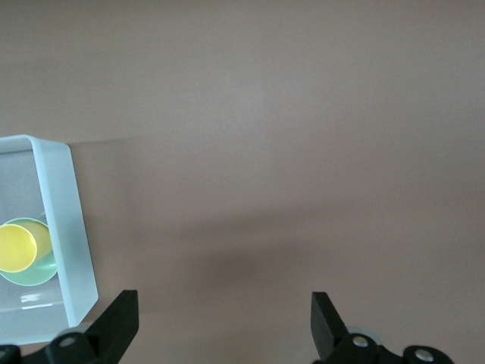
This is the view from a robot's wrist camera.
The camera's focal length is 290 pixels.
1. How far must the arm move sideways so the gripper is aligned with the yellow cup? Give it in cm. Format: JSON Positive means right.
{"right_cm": -33.7}
